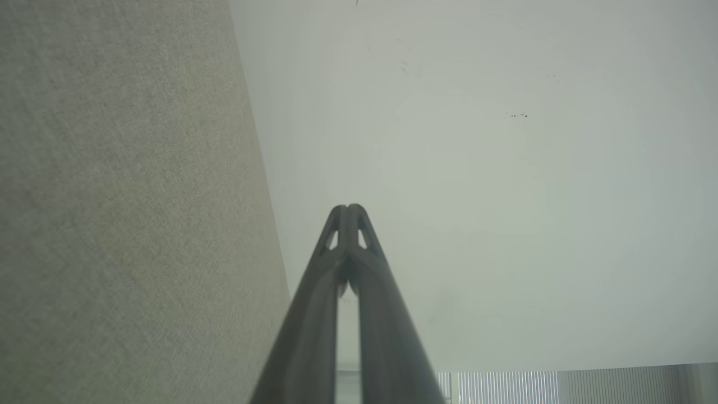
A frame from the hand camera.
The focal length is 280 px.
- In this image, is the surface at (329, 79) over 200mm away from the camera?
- yes
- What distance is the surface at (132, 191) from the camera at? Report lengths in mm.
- 161mm
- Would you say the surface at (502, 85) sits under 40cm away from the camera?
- no
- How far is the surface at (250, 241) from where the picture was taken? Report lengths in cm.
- 32.2cm
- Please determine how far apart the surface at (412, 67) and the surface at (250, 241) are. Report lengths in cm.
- 42.4cm
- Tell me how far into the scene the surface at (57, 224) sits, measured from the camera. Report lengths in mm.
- 120mm
